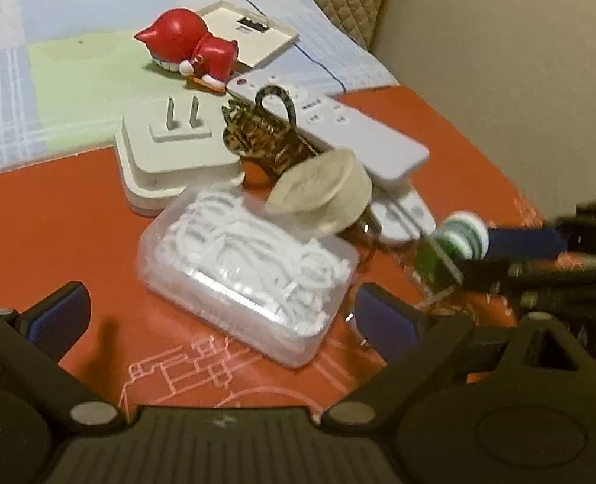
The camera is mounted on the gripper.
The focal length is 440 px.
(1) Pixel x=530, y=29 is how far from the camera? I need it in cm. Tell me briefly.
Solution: The camera is 65.3 cm from pixel x=530, y=29.
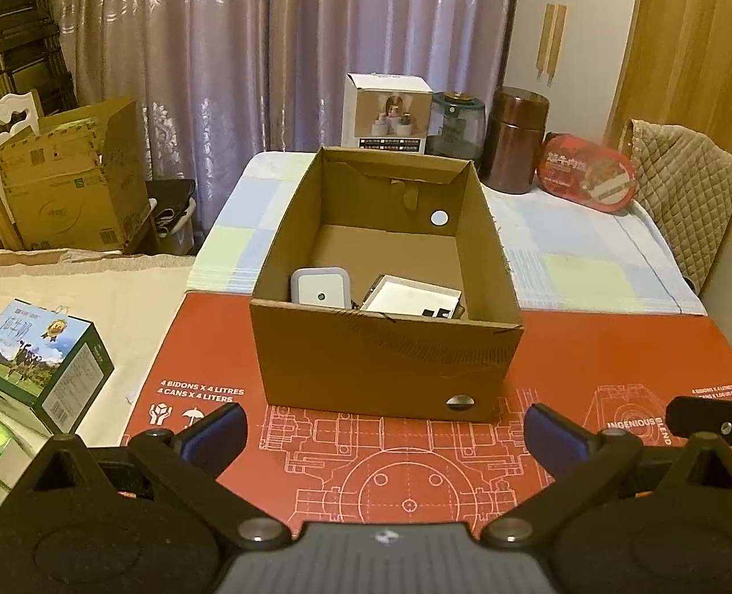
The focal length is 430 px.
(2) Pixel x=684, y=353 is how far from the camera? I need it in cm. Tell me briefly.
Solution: The camera is 47.2 cm from pixel x=684, y=353.
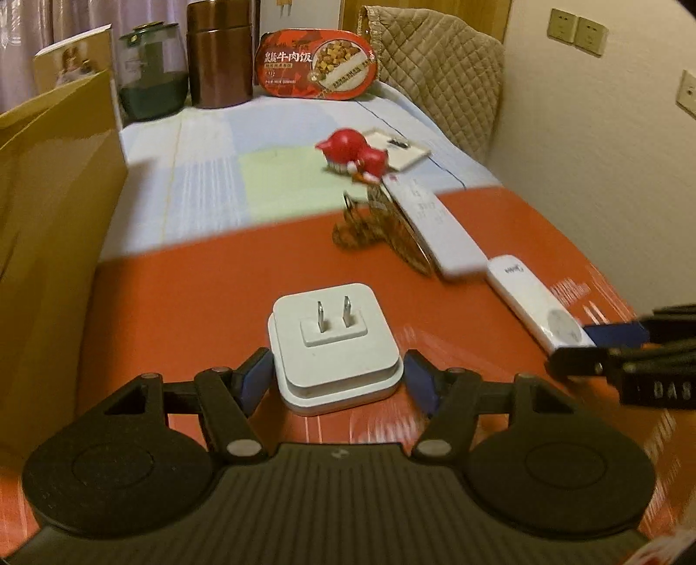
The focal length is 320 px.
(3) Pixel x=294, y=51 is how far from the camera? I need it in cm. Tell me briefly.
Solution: The camera is 45.2 cm from pixel x=294, y=51.
